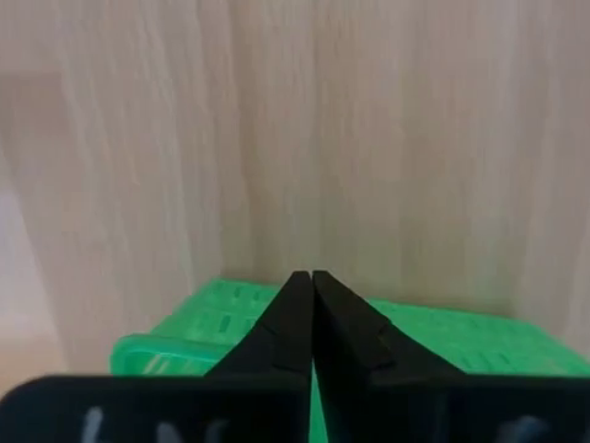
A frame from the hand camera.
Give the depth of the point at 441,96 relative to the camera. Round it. 16cm
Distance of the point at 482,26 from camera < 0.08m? Nope
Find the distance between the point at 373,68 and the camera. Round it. 16cm
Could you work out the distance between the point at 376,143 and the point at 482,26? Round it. 6cm
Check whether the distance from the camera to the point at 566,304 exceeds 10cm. Yep
